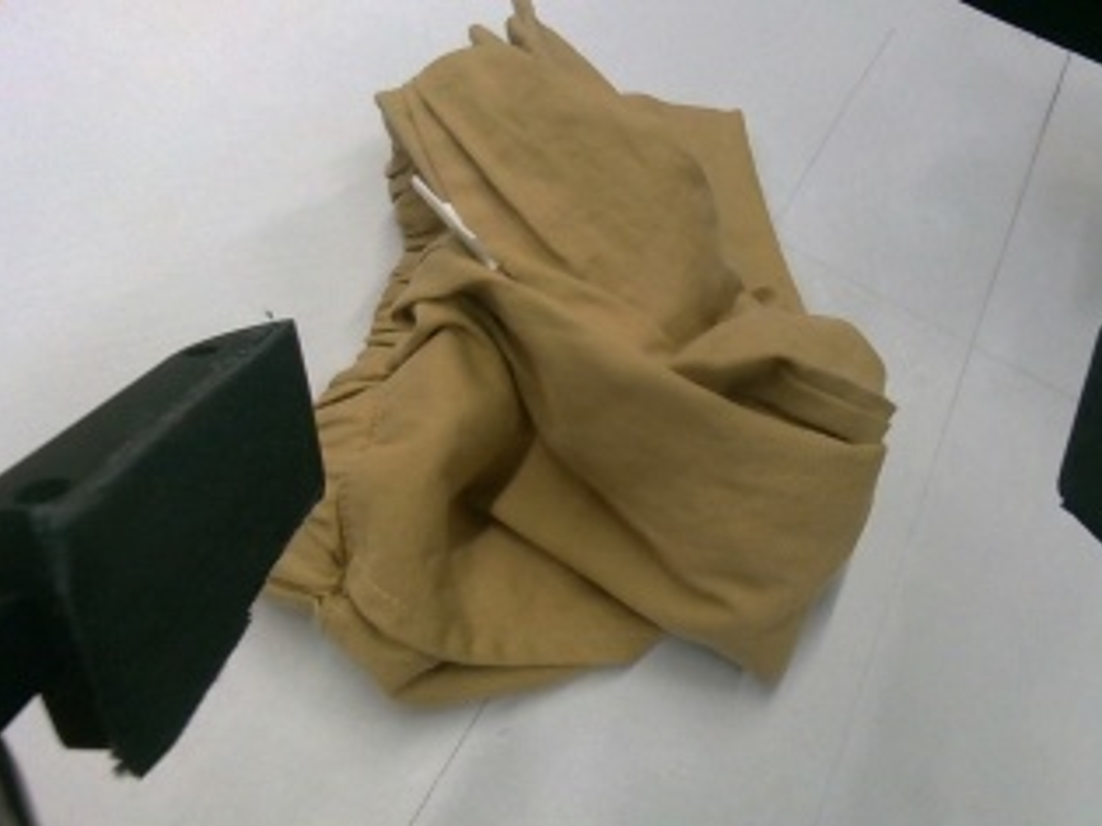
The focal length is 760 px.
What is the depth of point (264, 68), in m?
0.303
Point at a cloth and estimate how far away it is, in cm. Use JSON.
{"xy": [603, 390], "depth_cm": 17.5}
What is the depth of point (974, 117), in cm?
38.2
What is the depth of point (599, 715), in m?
0.203
